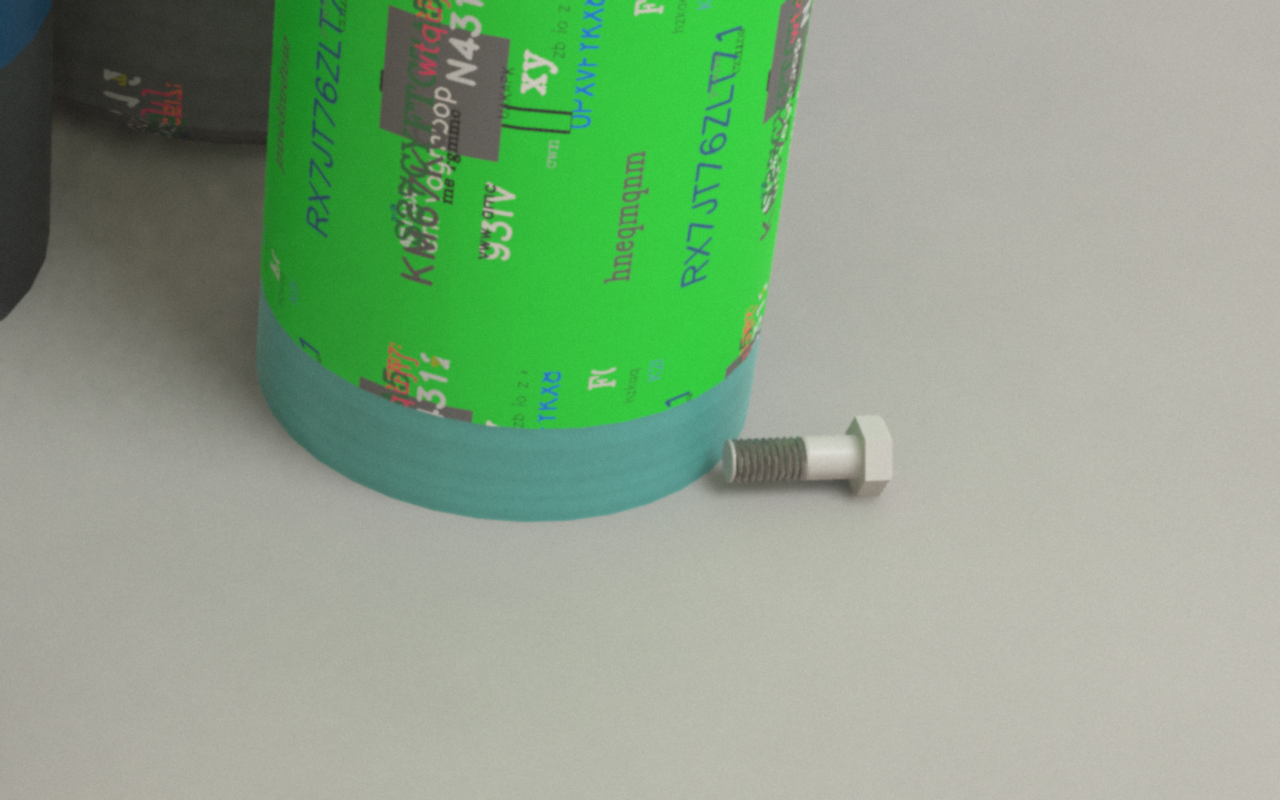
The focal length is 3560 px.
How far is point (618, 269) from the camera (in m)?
0.44
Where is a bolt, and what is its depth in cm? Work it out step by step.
Position in the image: (817, 457)
Opposite edges: (722, 464), (892, 454)
Span in the image = sqrt((892 - 722)^2 + (464 - 454)^2) = 170 px
Actual span: about 2.2 cm
Depth = focal length * actual span / span in the image = 3560 * 2.2 / 170 = 46.1 cm
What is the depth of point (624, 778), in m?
0.42
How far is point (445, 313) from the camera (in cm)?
44.3
